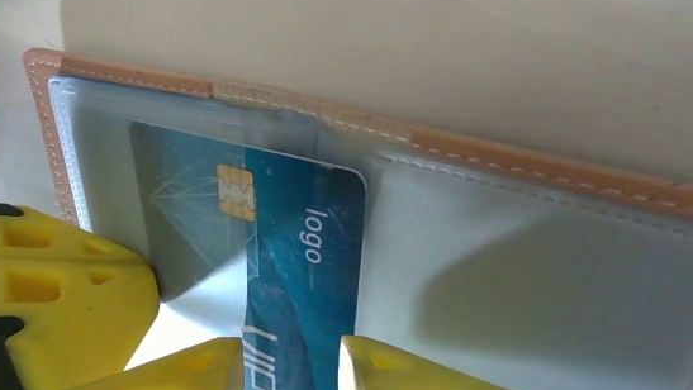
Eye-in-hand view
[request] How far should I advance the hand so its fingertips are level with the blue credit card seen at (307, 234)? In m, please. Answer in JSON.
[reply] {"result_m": 0.010}
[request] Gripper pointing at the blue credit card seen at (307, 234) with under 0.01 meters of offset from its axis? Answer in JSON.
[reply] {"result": false}
